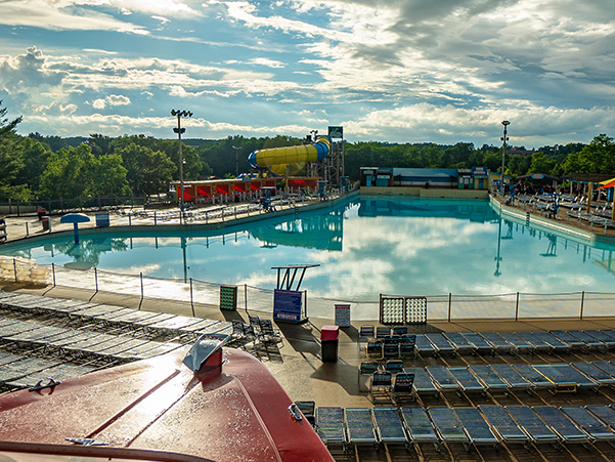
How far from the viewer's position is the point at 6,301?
17.7 metres

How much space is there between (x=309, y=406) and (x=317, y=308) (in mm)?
9092

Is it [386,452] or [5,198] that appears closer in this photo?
[386,452]

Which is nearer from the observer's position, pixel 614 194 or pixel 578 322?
pixel 578 322

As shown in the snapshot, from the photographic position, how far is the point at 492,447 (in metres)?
8.78

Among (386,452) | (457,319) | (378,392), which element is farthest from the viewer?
(457,319)

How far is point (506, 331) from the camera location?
1507 cm

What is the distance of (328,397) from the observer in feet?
35.8

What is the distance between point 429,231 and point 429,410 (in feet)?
116

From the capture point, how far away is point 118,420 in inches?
173

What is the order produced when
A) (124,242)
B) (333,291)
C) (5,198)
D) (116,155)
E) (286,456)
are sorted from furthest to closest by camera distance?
(116,155), (5,198), (124,242), (333,291), (286,456)

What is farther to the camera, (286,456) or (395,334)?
(395,334)

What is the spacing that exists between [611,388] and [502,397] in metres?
2.66

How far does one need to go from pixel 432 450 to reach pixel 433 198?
67640 millimetres

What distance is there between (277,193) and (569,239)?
37.2 meters

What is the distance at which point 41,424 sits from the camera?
14.3 ft

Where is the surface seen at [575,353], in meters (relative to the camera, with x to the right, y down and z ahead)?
(7.26, 3.32, 13.14)

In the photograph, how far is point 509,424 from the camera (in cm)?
894

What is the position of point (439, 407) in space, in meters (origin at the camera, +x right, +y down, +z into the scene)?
(2.71, 3.60, 10.15)

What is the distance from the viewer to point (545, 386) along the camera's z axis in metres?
10.7

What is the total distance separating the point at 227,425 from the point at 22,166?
4699 centimetres

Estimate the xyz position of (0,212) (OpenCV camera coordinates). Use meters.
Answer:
(-24.70, -1.29, 45.57)

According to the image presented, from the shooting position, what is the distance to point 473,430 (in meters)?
8.78
